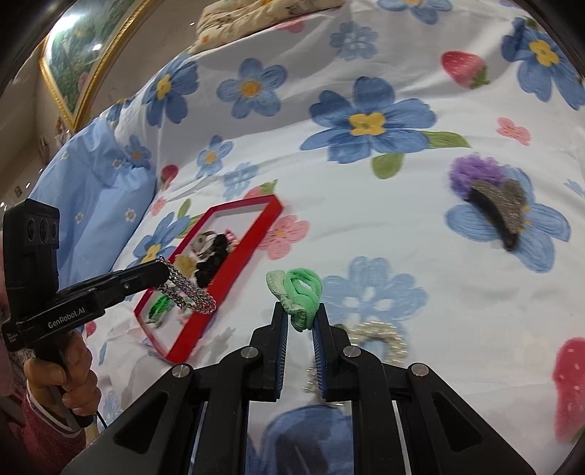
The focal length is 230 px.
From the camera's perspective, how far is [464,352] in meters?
0.124

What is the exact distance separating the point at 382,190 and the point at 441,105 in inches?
11.14

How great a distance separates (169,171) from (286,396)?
31.09 inches

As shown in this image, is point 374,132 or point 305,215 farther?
point 374,132

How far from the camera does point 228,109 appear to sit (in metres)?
0.480

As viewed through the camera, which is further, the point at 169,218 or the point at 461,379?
the point at 169,218

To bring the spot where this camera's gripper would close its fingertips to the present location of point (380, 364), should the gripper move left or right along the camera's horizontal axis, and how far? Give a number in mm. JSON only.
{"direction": "right", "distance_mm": 30}

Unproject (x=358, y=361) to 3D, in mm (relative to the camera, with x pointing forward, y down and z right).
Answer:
(74, 41, 23)

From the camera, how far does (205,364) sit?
217mm

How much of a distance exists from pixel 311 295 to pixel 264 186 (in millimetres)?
333

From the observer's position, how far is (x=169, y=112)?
502 mm

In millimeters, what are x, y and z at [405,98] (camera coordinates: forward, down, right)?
(358, -324, 231)

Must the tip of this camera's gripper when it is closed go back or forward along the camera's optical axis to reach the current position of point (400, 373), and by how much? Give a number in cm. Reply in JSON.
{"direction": "back", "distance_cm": 5.9}

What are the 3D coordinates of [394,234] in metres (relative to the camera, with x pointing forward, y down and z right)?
(0.229, -0.018, 0.106)

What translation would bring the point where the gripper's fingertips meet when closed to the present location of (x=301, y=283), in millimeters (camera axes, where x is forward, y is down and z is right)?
(11, -16, 2)

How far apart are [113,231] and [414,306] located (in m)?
0.851

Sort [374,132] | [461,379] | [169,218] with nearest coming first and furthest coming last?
[461,379] → [374,132] → [169,218]

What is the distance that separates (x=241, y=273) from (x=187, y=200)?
402 mm

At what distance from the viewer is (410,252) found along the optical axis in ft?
0.675

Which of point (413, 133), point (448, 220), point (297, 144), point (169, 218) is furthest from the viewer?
point (169, 218)

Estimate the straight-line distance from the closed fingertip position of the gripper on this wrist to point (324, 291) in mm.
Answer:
101

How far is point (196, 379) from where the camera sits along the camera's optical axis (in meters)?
0.068

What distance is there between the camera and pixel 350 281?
219 mm

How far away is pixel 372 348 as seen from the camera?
0.166 meters

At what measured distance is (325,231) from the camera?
0.278 meters

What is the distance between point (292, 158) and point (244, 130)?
20.0 centimetres

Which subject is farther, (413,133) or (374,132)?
(374,132)
